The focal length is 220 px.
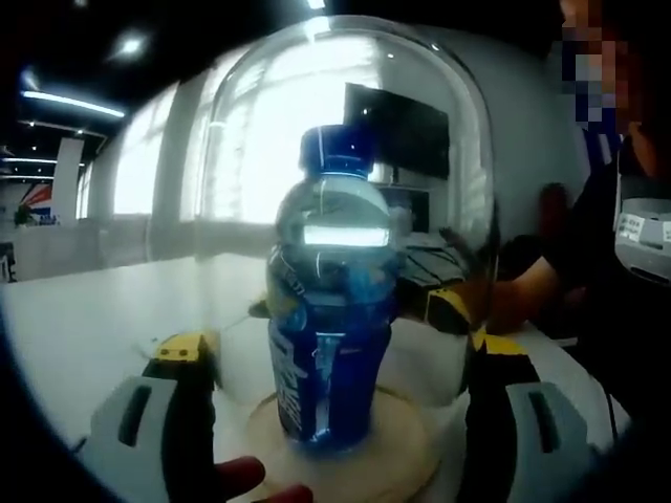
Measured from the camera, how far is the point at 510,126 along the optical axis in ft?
3.062

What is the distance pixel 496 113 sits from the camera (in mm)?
965
